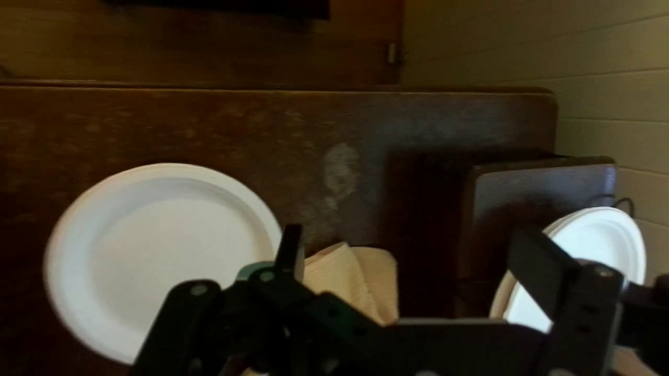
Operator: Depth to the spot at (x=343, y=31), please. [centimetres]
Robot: Depth: 132.7 centimetres.
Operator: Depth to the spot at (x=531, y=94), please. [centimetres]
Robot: Depth: 58.4 centimetres.
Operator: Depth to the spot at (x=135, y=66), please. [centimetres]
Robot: Depth: 114.9 centimetres.
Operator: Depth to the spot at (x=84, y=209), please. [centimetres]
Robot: Depth: 40.3 centimetres.
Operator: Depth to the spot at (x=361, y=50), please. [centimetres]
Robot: Depth: 136.2 centimetres.
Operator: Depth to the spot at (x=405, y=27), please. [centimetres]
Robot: Depth: 135.1 centimetres.
